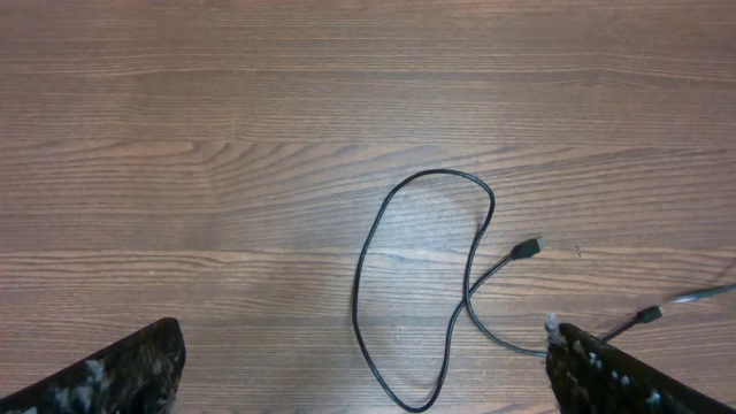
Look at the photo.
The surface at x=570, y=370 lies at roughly 9 centimetres from the camera.
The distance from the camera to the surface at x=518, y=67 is 46 centimetres.
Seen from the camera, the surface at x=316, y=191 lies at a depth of 42 centimetres.
